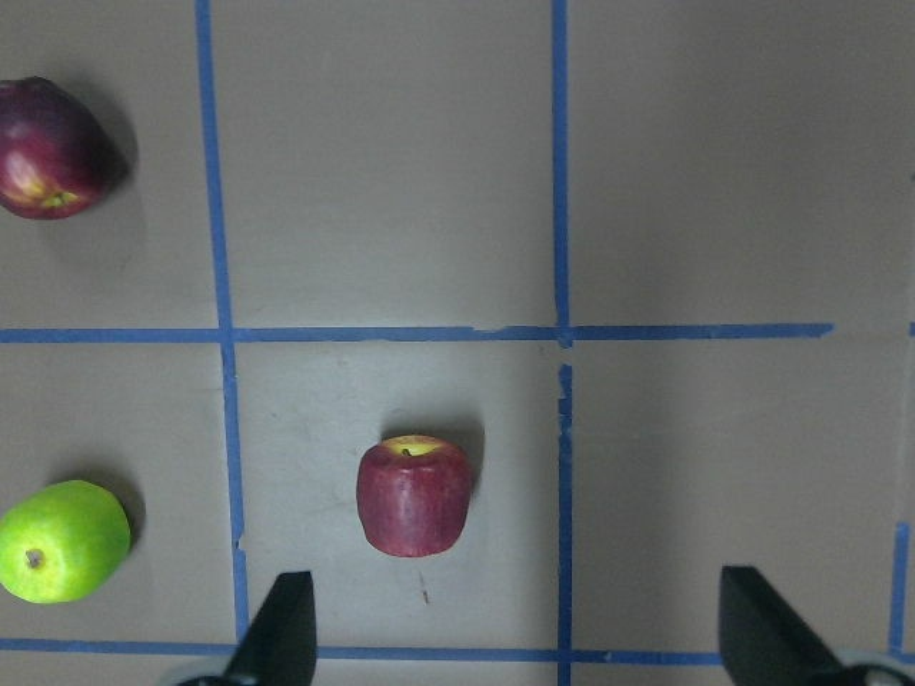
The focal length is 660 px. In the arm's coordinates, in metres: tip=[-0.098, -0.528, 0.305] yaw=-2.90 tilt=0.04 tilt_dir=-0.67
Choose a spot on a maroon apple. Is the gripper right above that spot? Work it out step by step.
Maroon apple: at (415, 485)
Spot straight below the gripper: (494, 391)
Gap right in the picture ~ -0.051 m
Gap up in the picture ~ -0.046 m
Picture right, in the arm's axes = (cos(yaw), sin(yaw)) = (cos(-2.90), sin(-2.90)) = (-0.971, -0.239)
Picture up, in the arm's axes = (-sin(yaw), cos(yaw)) = (0.239, -0.971)
Move = gap right * picture right + gap up * picture up = -0.051 * (-0.971, -0.239) + (-0.046) * (0.239, -0.971) = (0.039, 0.057) m
Target = tip + move = (-0.098, -0.528) + (0.039, 0.057) = (-0.059, -0.471) m
Length of the move = sqrt(0.039**2 + 0.057**2) = 0.069 m
Lined up (within 0.02 m)? 0.069 >= 0.02, so no
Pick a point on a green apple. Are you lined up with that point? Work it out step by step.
Green apple: at (65, 536)
Spot straight below the gripper: (494, 391)
Gap right in the picture ~ -0.282 m
Gap up in the picture ~ -0.081 m
Picture right, in the arm's axes = (cos(yaw), sin(yaw)) = (cos(-2.90), sin(-2.90)) = (-0.971, -0.239)
Picture up, in the arm's axes = (-sin(yaw), cos(yaw)) = (0.239, -0.971)
Move = gap right * picture right + gap up * picture up = -0.282 * (-0.971, -0.239) + (-0.081) * (0.239, -0.971) = (0.254, 0.146) m
Target = tip + move = (-0.098, -0.528) + (0.254, 0.146) = (0.156, -0.382) m
Length of the move = sqrt(0.254**2 + 0.146**2) = 0.293 m
Lined up (within 0.02 m)? 0.293 >= 0.02, so no
